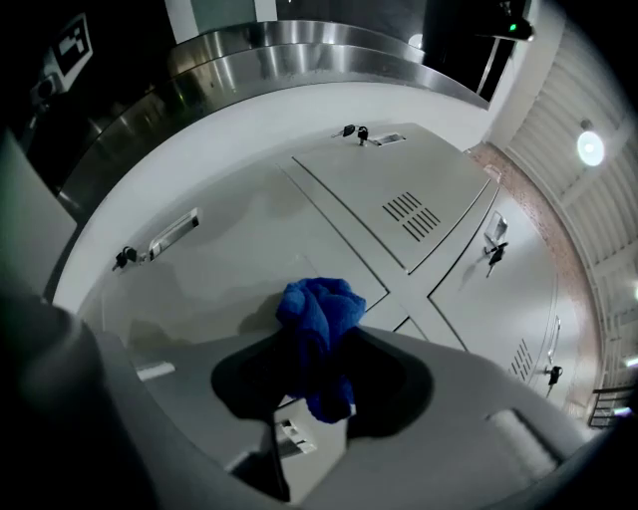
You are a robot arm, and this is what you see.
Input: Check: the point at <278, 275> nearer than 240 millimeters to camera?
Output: yep
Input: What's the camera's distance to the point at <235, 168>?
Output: It's 263 millimeters away.
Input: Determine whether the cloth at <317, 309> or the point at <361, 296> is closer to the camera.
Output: The cloth at <317, 309> is nearer the lens.
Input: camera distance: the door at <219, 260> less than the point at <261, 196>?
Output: yep
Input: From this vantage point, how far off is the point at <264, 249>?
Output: The depth is 160 millimeters.
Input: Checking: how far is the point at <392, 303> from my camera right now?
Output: Estimated at 133 millimeters.
